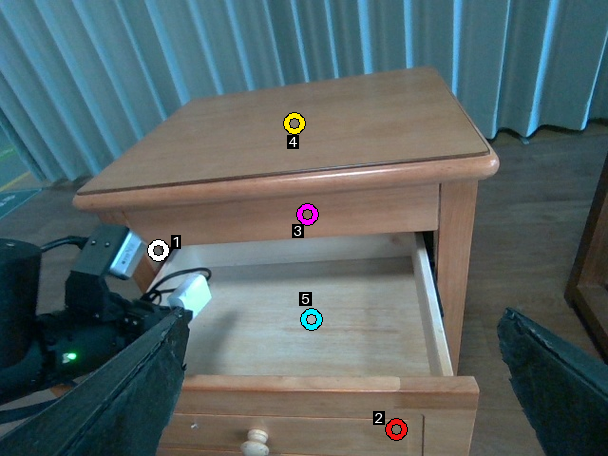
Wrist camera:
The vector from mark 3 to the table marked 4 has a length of 6.7 inches.
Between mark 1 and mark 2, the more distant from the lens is mark 1.
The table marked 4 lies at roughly 21.1 inches from the camera.
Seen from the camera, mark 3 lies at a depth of 17.1 inches.
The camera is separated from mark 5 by 18.9 inches.
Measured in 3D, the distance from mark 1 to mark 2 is 14.5 inches.
